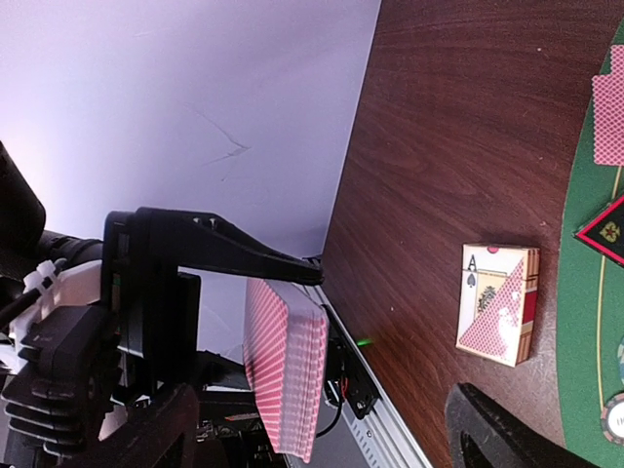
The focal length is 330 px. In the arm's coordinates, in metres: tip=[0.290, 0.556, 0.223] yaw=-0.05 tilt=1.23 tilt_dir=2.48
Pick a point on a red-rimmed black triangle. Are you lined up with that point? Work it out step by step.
Red-rimmed black triangle: at (603, 234)
Going straight down, the gripper lands at: (322, 408)
Error right in the picture ~ 0.020 m
Error up in the picture ~ 0.059 m
Picture right, in the arm's axes = (cos(yaw), sin(yaw)) = (cos(-0.05), sin(-0.05)) = (0.999, -0.050)
Picture up, in the arm's axes = (-sin(yaw), cos(yaw)) = (0.050, 0.999)
Move = error right * picture right + error up * picture up = 0.020 * (0.999, -0.050) + 0.059 * (0.050, 0.999) = (0.023, 0.058) m
New position = tip + move = (0.290, 0.556) + (0.023, 0.058) = (0.313, 0.614) m
Distance to move = sqrt(0.023**2 + 0.058**2) = 0.062 m
Lined up (within 0.02 m)? 0.062 >= 0.02, so no
